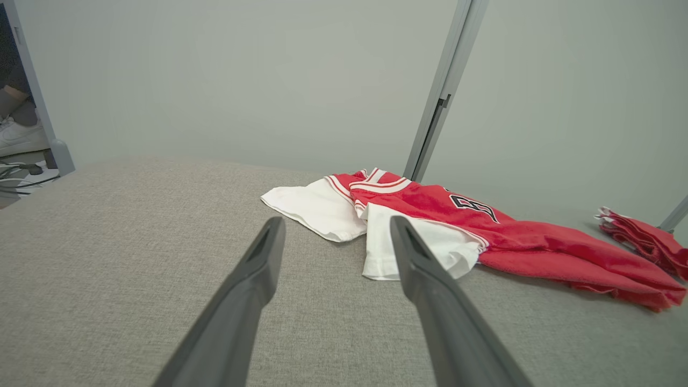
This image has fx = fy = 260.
Input: Do you think the spot at x=144, y=315 or the spot at x=413, y=281 is closer to the camera?
Output: The spot at x=413, y=281.
Input: How much is the distance from the spot at x=497, y=188 to the spot at x=59, y=271? No need to be exact. Write numbers in words.
Output: Ninety-eight centimetres.
Input: Depth of the spot at x=617, y=120 from the viewer? No need to be exact. Write numbers in words.
Output: Seventy-four centimetres.
Input: which one is more distant the spot at x=497, y=188 or the spot at x=59, y=271
Output: The spot at x=497, y=188.
Input: is the spot at x=122, y=136 further away than 100 centimetres from cam
Write 1 for yes and 0 for no.
Output: 0
Input: For this image, determine the depth of the spot at x=384, y=324. No need to be exact. Write numbers in words.
Output: Twenty-two centimetres.
